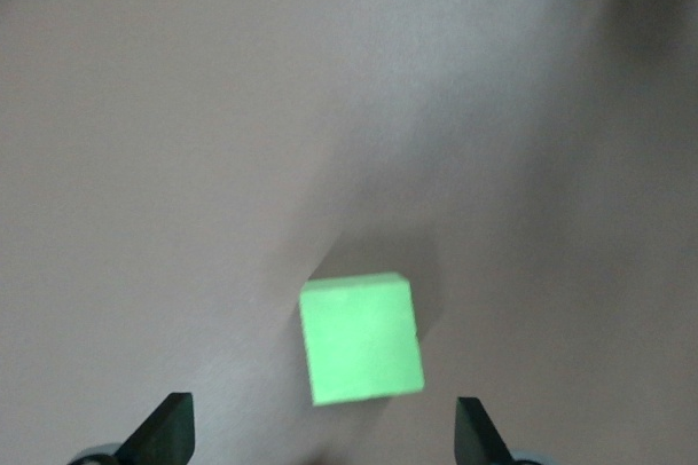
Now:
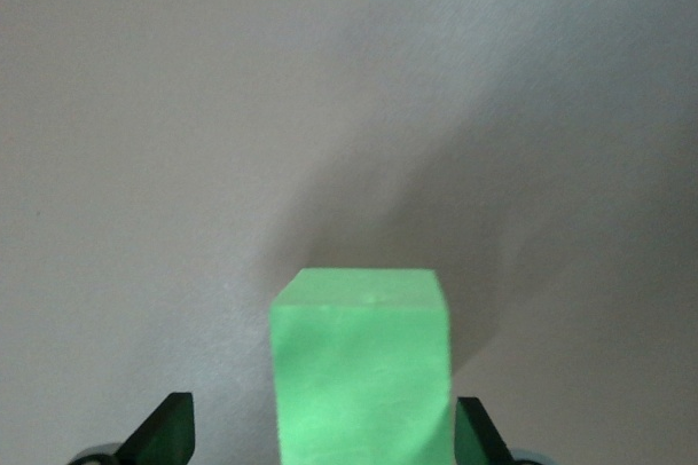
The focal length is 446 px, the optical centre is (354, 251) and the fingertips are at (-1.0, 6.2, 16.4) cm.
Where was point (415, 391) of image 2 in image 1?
[395, 337]
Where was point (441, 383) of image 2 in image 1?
[411, 329]
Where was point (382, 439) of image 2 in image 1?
[378, 371]
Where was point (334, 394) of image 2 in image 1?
[345, 345]
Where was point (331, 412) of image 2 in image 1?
[344, 357]
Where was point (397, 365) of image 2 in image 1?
[383, 321]
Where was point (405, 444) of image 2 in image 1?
[393, 373]
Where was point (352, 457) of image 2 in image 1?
[360, 388]
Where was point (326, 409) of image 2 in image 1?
[340, 355]
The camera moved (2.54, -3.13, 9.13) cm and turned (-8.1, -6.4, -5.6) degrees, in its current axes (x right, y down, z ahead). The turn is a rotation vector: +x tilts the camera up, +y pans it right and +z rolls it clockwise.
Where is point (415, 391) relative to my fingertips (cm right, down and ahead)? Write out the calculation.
In image 1: (395, 337)
Lens distortion: small
With the camera's turn undone = (395, 337) rotated by (8.1, 6.4, 5.6) degrees = (439, 280)
Shift in y = 280 - 391 = -111 px
Pixels from centre = 280 - 251 = 29 px
Depth = (focal length · move down - pixels from centre · move ahead) / shift = (446 · (-3.13) - 29 · 9.13) / (-111) = (-1395.98 - 264.77) / (-111) = -1660.75 / (-111) = 15.0 cm
Right of the camera = (x - centre x) · depth / focal length = (415 - 354) · 15.0 / 446 = 2.1 cm
Down from the camera = (y - centre y) · depth / focal length = (391 - 251) · 15.0 / 446 = 4.7 cm
Offset = (right, down, depth) - fingertips = (2.1, 4.7, 15.0) - (-1.0, 6.2, 16.4) = (3.1, -1.5, -1.4) cm
Between the fingers? maybe
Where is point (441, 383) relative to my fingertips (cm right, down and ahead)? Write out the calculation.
In image 1: (411, 329)
Lens distortion: small
With the camera's turn undone = (411, 329) rotated by (8.1, 6.4, 5.6) degrees = (456, 274)
Shift in y = 274 - 383 = -109 px
Pixels from centre = 274 - 251 = 23 px
Depth = (focal length · move down - pixels from centre · move ahead) / shift = (446 · (-3.13) - 23 · 9.13) / (-109) = (-1395.98 - 209.99) / (-109) = -1605.97 / (-109) = 14.7 cm
Right of the camera = (x - centre x) · depth / focal length = (441 - 354) · 14.7 / 446 = 2.9 cm
Down from the camera = (y - centre y) · depth / focal length = (383 - 251) · 14.7 / 446 = 4.4 cm
Offset = (right, down, depth) - fingertips = (2.9, 4.4, 14.7) - (-1.0, 6.2, 16.4) = (3.9, -1.8, -1.7) cm
Between the fingers? no
